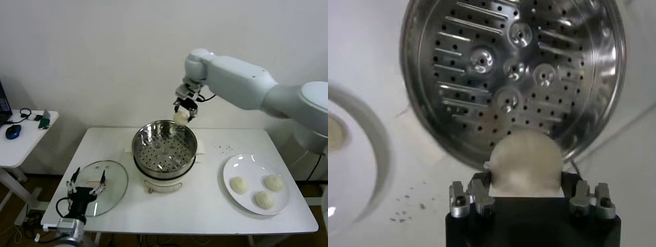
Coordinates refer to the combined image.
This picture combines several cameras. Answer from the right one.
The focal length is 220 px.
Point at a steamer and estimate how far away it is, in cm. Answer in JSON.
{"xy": [511, 74], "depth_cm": 34.6}
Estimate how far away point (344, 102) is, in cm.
43.7
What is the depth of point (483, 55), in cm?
33.2
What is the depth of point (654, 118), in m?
0.599
